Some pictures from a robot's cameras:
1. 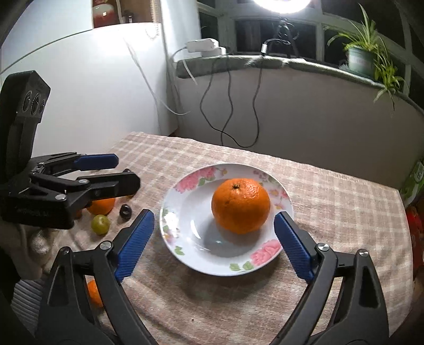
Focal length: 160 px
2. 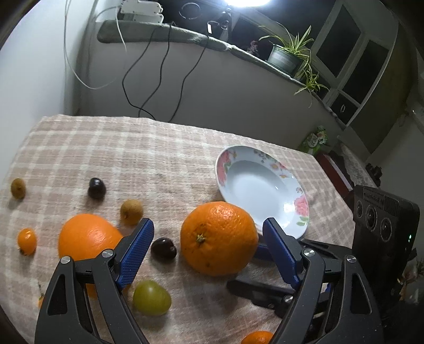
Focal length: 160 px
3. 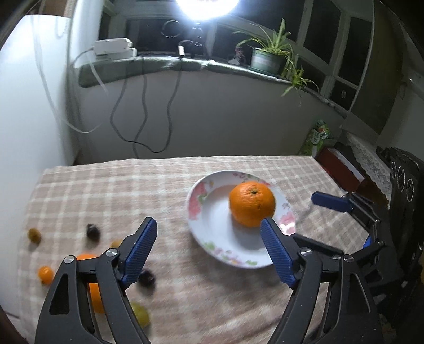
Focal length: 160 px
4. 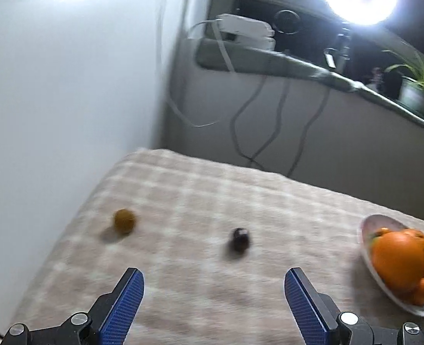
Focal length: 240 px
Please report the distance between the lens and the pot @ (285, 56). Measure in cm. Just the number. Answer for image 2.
51.4

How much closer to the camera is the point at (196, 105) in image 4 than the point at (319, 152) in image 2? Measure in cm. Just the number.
22.5

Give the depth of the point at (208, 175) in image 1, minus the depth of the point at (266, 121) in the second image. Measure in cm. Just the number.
-45.4

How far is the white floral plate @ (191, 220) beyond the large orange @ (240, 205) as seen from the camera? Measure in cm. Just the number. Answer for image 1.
4.8

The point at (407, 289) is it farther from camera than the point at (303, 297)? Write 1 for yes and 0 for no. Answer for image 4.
1

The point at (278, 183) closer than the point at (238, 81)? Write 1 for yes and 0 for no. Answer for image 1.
1

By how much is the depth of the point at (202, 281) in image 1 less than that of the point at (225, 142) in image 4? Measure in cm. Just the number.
48.4

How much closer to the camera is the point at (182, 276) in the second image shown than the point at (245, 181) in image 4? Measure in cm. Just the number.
21.8

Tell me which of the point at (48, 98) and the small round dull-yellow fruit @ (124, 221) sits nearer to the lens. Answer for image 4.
point at (48, 98)

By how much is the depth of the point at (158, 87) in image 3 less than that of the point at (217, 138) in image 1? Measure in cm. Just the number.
24.1

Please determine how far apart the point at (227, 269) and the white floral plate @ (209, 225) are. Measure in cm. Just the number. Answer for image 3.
7.1

